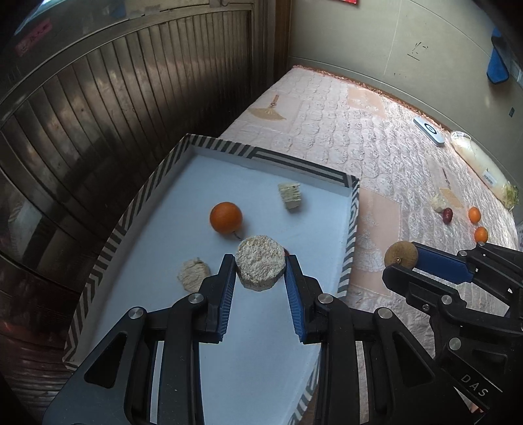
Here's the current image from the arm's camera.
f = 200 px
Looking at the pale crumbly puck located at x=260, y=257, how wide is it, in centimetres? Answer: I'd say 2.8 cm.
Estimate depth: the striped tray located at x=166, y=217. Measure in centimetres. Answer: Maybe 21.8 cm.
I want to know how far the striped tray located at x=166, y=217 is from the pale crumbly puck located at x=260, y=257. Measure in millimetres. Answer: My estimate is 151 mm.
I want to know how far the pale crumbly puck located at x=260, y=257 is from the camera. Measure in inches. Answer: Somewhere near 4.5 in.
